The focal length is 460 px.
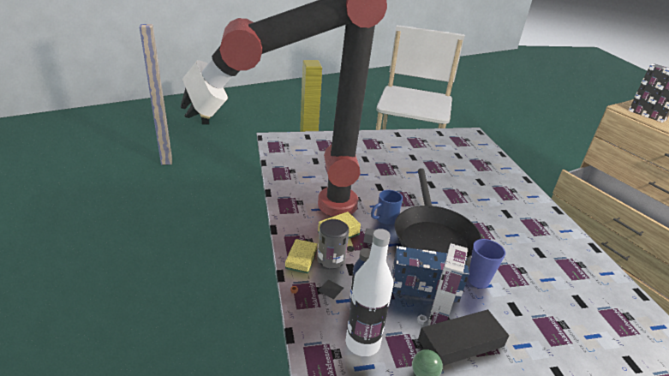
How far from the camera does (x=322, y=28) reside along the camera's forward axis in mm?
1060

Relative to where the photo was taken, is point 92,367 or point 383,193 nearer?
point 383,193

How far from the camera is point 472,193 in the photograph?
1514mm

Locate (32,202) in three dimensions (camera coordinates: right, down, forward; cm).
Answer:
(-163.4, 7.9, 247.9)

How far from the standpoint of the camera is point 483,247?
3.794ft

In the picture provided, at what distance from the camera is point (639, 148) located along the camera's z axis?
2130 millimetres

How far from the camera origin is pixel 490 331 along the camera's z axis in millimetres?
989

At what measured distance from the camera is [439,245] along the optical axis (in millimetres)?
1274

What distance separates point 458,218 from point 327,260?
0.432m

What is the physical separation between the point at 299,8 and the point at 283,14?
3.8cm

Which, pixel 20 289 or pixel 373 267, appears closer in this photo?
pixel 373 267

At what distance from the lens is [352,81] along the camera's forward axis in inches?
45.16

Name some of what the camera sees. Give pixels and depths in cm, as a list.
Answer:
- box (421, 272): 106.7 cm
- sponge (301, 256): 116.2 cm
- cup (483, 265): 110.2 cm
- can (332, 243): 111.8 cm

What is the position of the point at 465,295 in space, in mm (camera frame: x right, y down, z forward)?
(324, 265, 1128)

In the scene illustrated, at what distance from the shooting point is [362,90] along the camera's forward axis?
1172mm

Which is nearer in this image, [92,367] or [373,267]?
[373,267]

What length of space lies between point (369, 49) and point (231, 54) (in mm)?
329

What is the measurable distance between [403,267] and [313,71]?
4.476 ft
